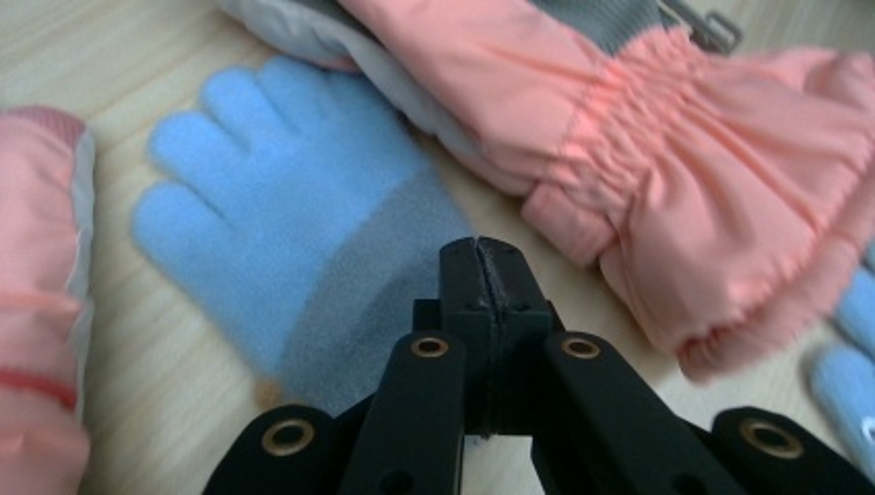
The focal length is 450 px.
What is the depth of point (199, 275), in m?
0.12
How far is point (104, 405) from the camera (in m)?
0.10
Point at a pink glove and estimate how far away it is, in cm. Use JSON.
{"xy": [684, 159], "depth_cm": 9.6}
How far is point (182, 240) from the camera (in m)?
0.12
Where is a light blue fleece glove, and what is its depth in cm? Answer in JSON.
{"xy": [300, 221], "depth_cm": 13.0}
